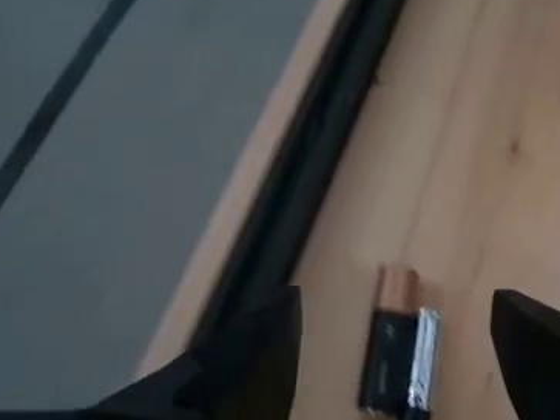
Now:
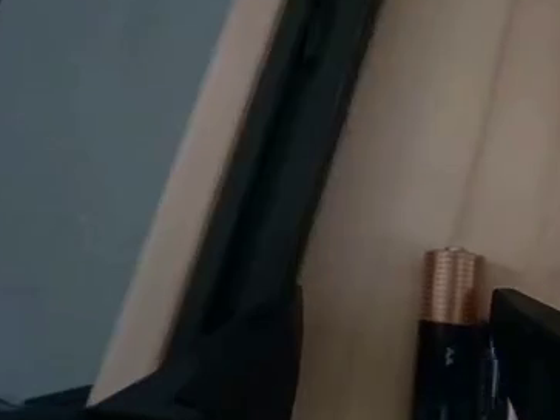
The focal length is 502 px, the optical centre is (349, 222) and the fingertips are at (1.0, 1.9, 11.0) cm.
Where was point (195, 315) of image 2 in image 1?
[215, 312]
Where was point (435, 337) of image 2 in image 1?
[381, 319]
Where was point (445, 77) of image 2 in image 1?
[399, 160]
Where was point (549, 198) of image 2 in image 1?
[462, 238]
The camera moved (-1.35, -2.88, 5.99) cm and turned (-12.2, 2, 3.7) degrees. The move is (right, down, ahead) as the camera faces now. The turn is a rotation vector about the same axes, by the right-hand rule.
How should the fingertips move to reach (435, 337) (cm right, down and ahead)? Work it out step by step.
Match in image 1: (381, 319)
Lens distortion: small
With the camera's turn undone = (381, 319) rotated by (12.2, -2, -3.7) degrees = (366, 209)
Parallax in y = 209 - 337 = -128 px
Pixels from centre = 209 - 222 = -13 px
Depth = (focal length * move down - pixels from centre * move ahead) / parallax = (502 * (-2.88) - (-13) * 5.99) / (-128) = (-1445.76 - (-77.87)) / (-128) = -1367.89 / (-128) = 10.7 cm
Right of the camera = (x - centre x) * depth / focal length = (435 - 349) * 10.7 / 502 = 1.8 cm
Down from the camera = (y - centre y) * depth / focal length = (337 - 222) * 10.7 / 502 = 2.5 cm
Offset = (right, down, depth) - fingertips = (1.8, 2.5, 10.7) - (1.0, 1.9, 11.0) = (0.8, 0.6, -0.3) cm
Between the fingers? yes
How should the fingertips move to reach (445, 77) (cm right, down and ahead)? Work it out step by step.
Match in image 1: (399, 160)
Lens distortion: small
With the camera's turn undone = (399, 160) rotated by (12.2, -2, -3.7) degrees = (376, 44)
Parallax in x = 376 - 445 = -69 px
Pixels from centre = 376 - 349 = 27 px
Depth = (focal length * move right - pixels from centre * move ahead) / parallax = (502 * (-1.35) - 27 * 5.99) / (-69) = (-677.7 - 161.73) / (-69) = -839.43 / (-69) = 12.2 cm
Right of the camera = (x - centre x) * depth / focal length = (445 - 349) * 12.2 / 502 = 2.3 cm
Down from the camera = (y - centre y) * depth / focal length = (77 - 222) * 12.2 / 502 = -3.5 cm
Offset = (right, down, depth) - fingertips = (2.3, -3.5, 12.2) - (1.0, 1.9, 11.0) = (1.3, -5.4, 1.2) cm
Between the fingers? no
